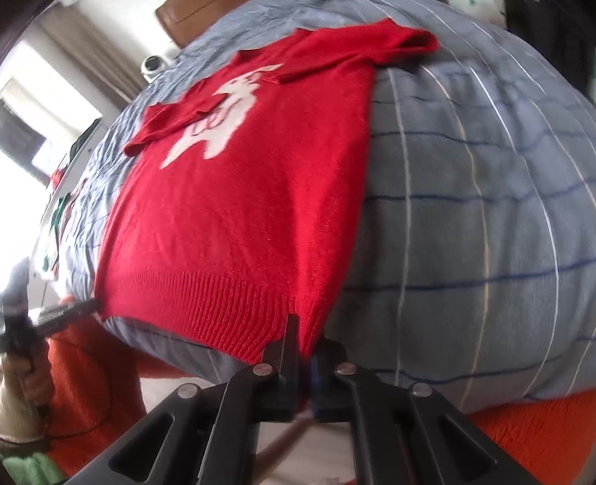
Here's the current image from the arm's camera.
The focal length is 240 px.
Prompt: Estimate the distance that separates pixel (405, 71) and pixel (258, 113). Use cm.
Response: 14.4 cm

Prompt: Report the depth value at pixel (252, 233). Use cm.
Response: 13.9 cm

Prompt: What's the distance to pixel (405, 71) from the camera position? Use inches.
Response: 6.7 in

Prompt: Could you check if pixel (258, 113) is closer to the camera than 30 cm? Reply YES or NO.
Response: YES

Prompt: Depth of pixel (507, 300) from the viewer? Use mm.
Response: 81 mm

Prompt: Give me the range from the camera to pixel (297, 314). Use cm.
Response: 11.0 cm

